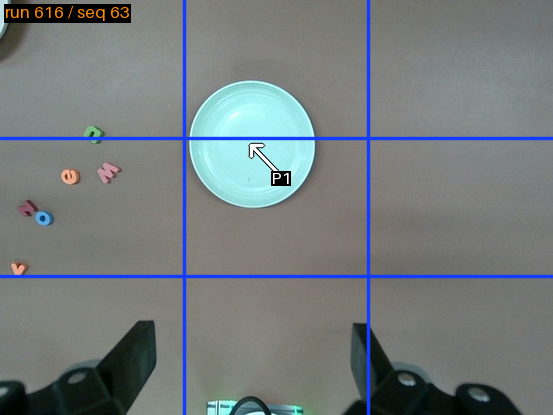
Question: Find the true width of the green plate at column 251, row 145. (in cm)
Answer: 20.1 centimetres

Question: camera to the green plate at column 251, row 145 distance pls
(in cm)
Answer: 55.0 centimetres

